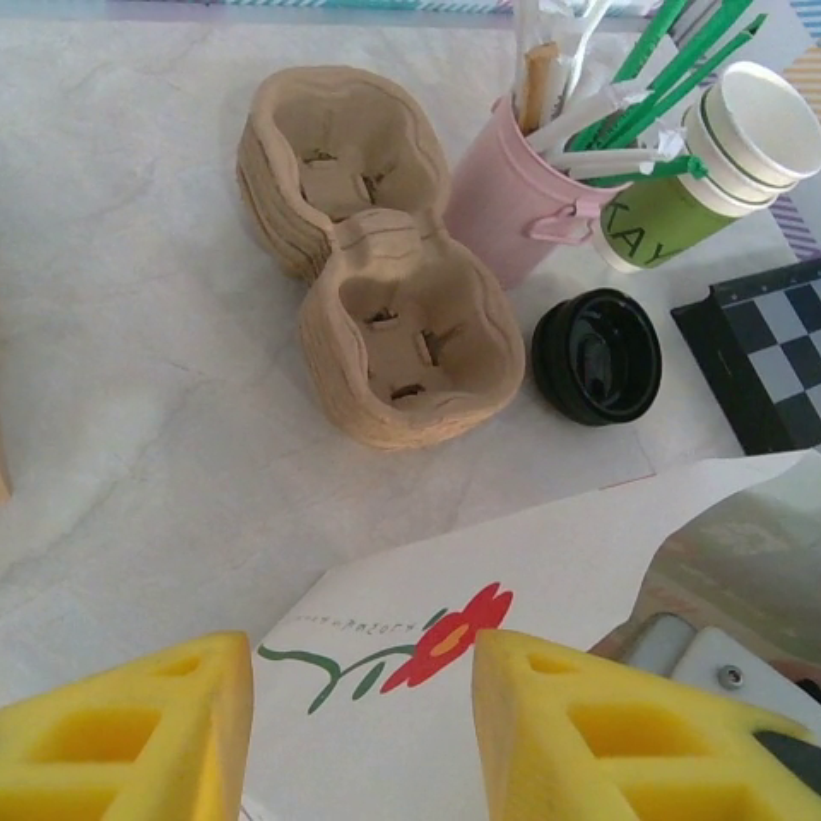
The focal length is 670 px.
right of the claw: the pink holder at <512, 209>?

Yes

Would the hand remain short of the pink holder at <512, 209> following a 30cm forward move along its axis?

Yes

